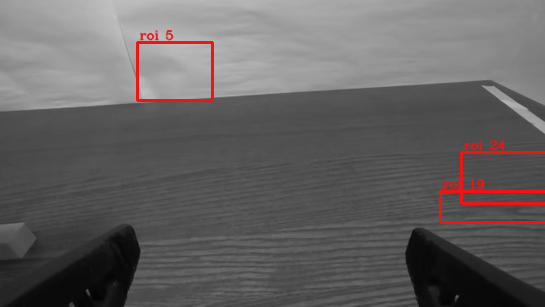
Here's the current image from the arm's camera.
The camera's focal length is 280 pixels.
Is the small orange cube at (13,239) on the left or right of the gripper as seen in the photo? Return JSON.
{"answer": "left"}
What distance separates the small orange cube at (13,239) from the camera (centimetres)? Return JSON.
{"answer_cm": 28.3}
